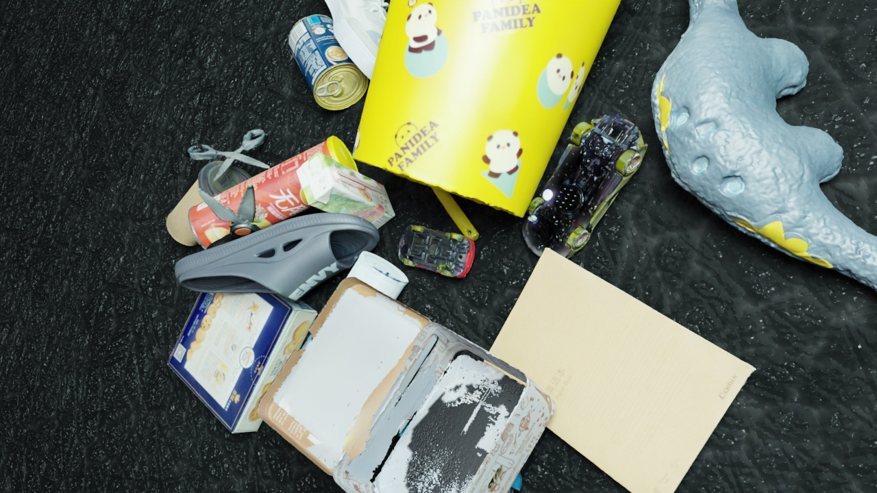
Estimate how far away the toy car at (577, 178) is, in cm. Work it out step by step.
Edge pixels: (620, 117), (539, 255)
Actual span across the view ≈ 16.0 cm
Apparent span = √((620 - 539)² + (255 - 117)²) = 160 px
Focal length ≈ 630 px
Depth = focal length · actual span / apparent span = 630 · 16.0 / 160 = 63.0 cm
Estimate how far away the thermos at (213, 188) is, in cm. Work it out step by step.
Edge pixels: (235, 165), (175, 240)
Actual span across the view ≈ 14.0 cm
Apparent span = √((235 - 175)² + (240 - 165)²) = 96 px
Depth = focal length · actual span / apparent span = 630 · 14.0 / 96 = 91.9 cm
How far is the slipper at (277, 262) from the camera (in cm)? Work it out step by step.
Edge pixels: (191, 289), (371, 223)
Actual span across the view ≈ 23.2 cm
Apparent span = √((371 - 191)² + (289 - 223)²) = 192 px
Depth = focal length · actual span / apparent span = 630 · 23.2 / 192 = 76.1 cm
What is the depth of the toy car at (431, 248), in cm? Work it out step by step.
Edge pixels: (398, 243), (474, 259)
Actual span across the view ≈ 8.7 cm
Apparent span = √((474 - 398)² + (259 - 243)²) = 78 px
Depth = focal length · actual span / apparent span = 630 · 8.7 / 78 = 70.3 cm
